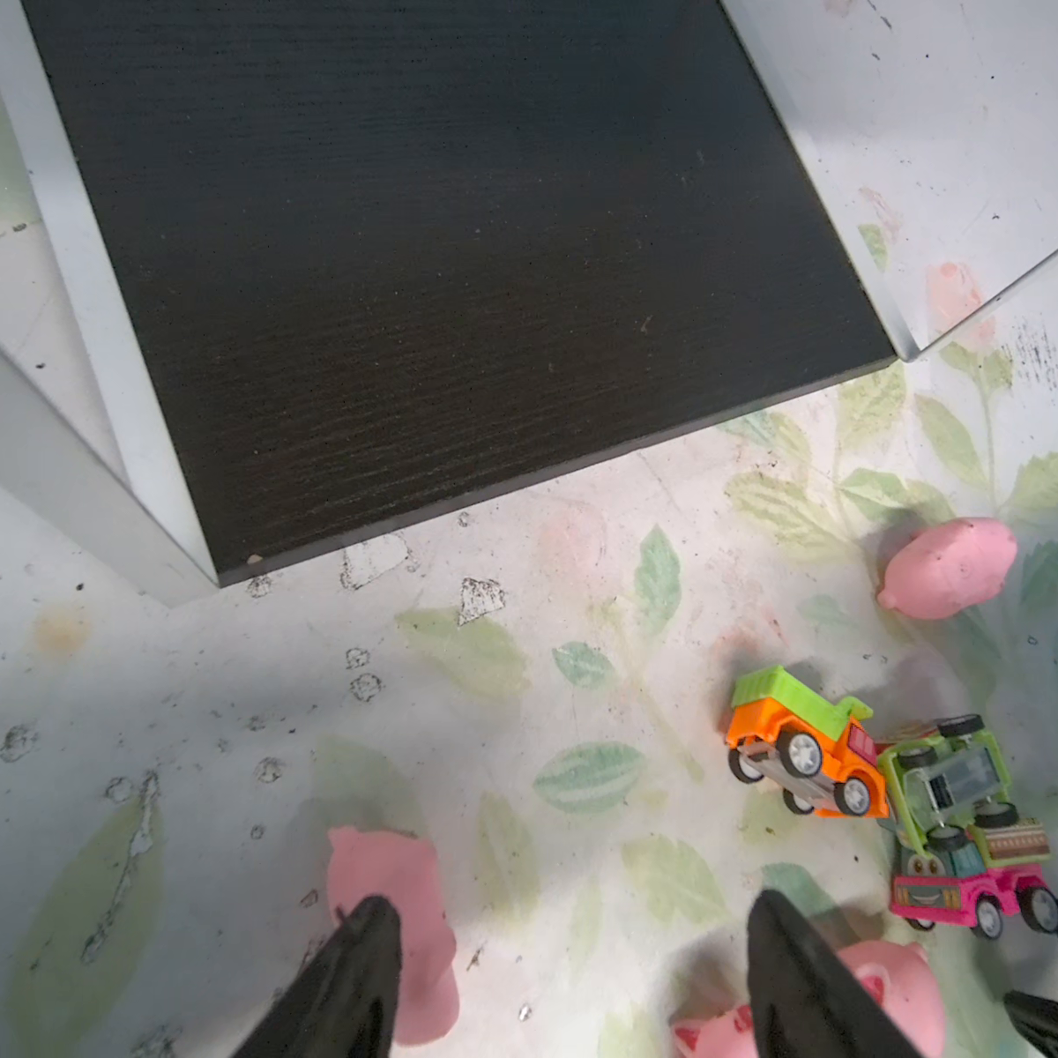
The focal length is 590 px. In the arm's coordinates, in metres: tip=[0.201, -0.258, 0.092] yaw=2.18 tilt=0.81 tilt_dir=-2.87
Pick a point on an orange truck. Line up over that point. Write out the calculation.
Orange truck: pixel (808, 764)
Where the gripper would land: (476, 836)
Error right in the image ~ 0.092 m
Error up in the image ~ 0.018 m
Image right, in the arm's axes = (cos(yaw), sin(yaw)) = (cos(2.18), sin(2.18)) = (-0.572, 0.820)
Image up, in the arm's axes = (-sin(yaw), cos(yaw)) = (-0.820, -0.572)
Move = error right * image right + error up * image up = 0.092 * (-0.572, 0.820) + 0.018 * (-0.820, -0.572) = (-0.067, 0.065) m
New position = tip + move = (0.201, -0.258) + (-0.067, 0.065) = (0.134, -0.193) m
Distance to move = sqrt((-0.067)**2 + 0.065**2) = 0.093 m
Lined up before the move (within 0.02 m)? 0.093 >= 0.02, so no
